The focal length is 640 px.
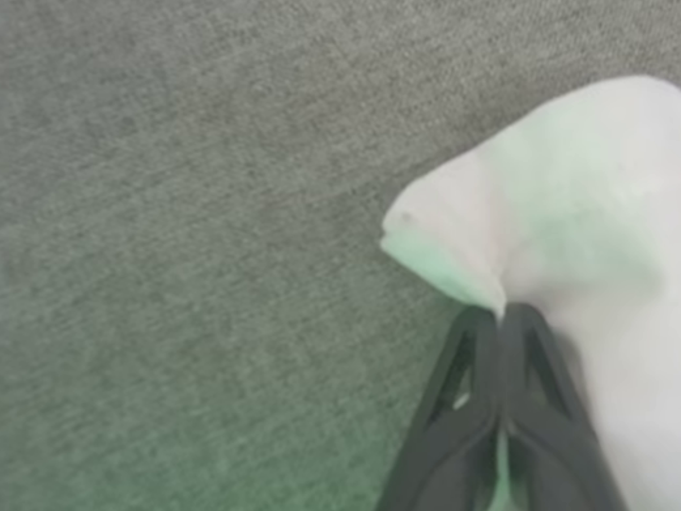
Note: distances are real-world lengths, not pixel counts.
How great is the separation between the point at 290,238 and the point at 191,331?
2.1cm

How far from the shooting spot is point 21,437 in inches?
4.47

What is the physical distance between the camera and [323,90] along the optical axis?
0.370ft

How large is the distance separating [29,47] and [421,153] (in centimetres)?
6.8

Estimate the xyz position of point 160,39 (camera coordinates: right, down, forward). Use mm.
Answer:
(-30, -37, 118)

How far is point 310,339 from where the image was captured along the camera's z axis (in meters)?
0.11

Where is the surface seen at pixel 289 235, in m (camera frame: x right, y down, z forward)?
(-0.008, -0.004, 0.112)

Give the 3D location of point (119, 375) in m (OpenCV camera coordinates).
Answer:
(-0.033, 0.018, 0.113)

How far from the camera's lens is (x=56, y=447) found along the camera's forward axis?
0.370ft

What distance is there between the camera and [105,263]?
0.12 meters

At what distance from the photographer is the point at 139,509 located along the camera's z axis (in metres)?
0.11

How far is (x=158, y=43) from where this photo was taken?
4.65 inches

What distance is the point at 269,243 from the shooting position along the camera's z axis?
0.11m

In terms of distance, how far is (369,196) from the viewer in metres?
0.11
